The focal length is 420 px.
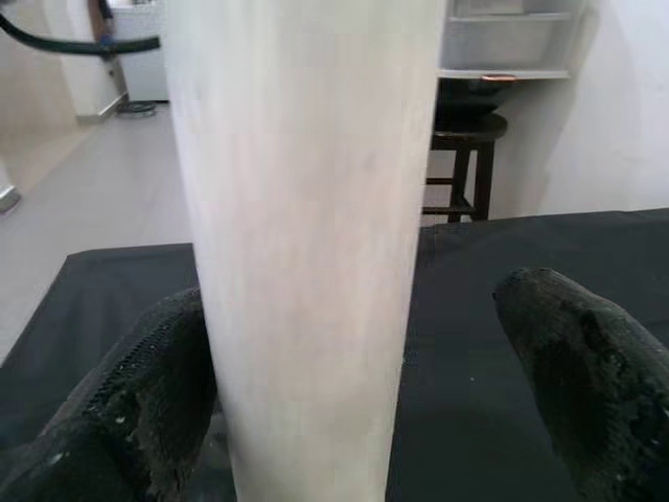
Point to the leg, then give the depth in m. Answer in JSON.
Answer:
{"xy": [315, 263], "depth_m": 0.055}

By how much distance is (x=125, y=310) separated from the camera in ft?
1.120

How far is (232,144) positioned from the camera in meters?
0.051

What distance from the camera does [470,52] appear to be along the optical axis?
2.722 ft

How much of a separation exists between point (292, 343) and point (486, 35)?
91.5 cm

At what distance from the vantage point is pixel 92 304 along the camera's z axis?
1.123ft

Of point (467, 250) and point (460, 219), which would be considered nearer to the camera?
point (467, 250)

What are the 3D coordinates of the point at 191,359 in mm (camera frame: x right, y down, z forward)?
(-25, 19, 73)

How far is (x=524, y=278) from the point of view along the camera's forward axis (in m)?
0.090

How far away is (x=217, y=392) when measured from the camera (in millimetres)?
80

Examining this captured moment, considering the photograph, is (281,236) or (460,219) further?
(460,219)

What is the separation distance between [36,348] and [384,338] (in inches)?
12.93

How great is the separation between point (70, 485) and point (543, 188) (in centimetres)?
105.8

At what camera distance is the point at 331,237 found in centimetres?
5.4

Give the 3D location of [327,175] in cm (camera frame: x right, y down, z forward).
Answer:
(-0.1, -0.9, 5.1)

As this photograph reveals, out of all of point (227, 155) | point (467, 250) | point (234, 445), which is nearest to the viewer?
point (227, 155)

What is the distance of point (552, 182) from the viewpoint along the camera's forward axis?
936 mm

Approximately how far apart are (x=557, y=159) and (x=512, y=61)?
0.762ft
